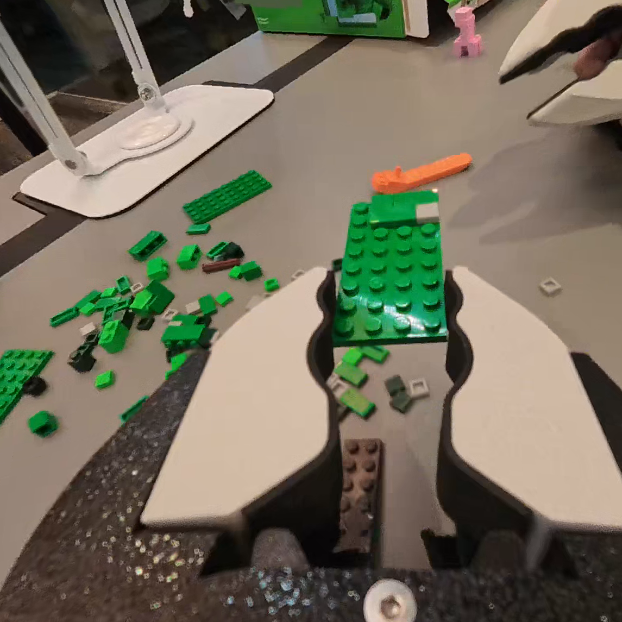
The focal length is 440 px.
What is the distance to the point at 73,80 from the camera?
140.80 inches

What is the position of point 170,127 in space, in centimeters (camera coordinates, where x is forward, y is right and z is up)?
(45.7, -13.0, 17.9)

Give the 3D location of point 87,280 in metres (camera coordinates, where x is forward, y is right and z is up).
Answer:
(0.337, -0.150, 0.021)

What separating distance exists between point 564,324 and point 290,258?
0.550ft

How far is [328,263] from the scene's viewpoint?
27.4 centimetres

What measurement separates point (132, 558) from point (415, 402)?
14.8 cm

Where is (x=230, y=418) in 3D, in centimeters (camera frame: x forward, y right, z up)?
(8.2, -1.3, -1.9)

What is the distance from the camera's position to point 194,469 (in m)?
0.074

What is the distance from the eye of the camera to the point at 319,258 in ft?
0.915

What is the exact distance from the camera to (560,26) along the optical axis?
19.3 cm

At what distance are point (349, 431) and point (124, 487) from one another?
133 mm

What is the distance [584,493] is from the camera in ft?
0.196

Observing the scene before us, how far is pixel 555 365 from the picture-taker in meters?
0.083

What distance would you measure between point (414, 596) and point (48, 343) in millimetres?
303

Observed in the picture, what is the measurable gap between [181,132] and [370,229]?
363 mm

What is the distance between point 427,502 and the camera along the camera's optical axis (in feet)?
0.536

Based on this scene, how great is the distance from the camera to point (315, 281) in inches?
4.68
